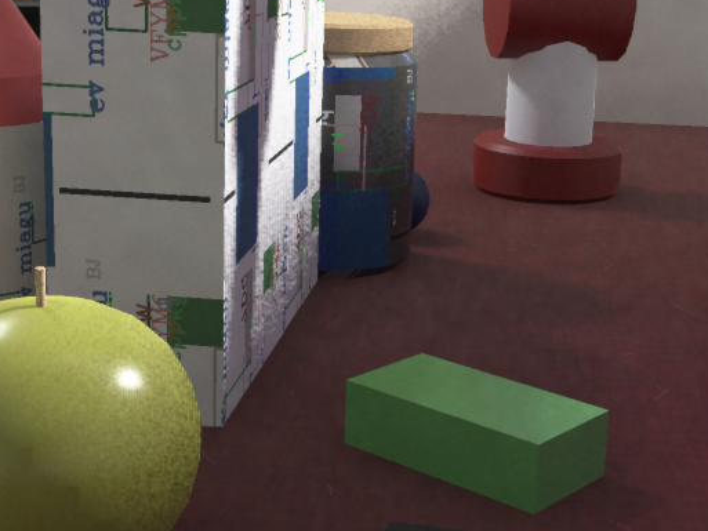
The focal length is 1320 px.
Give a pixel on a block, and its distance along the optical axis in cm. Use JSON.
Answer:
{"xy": [478, 431], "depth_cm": 41.7}

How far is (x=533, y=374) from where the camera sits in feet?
1.74

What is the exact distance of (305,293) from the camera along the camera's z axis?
62.3cm

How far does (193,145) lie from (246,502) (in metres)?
0.12

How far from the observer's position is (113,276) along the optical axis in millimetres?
460

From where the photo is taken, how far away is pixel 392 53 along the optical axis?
0.64m

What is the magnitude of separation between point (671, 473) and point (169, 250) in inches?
7.32

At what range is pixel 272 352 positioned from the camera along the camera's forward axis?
0.55 metres

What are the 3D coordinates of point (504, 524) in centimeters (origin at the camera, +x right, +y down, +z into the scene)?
(4.6, 7.9, 40.0)

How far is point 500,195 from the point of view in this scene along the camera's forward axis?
85.7 centimetres

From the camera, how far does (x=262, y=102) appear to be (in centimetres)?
49.8

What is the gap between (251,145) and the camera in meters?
0.48

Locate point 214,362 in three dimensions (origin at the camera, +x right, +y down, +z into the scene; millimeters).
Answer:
(-48, 33, 463)

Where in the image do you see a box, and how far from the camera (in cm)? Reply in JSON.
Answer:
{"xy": [185, 145], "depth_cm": 44.4}
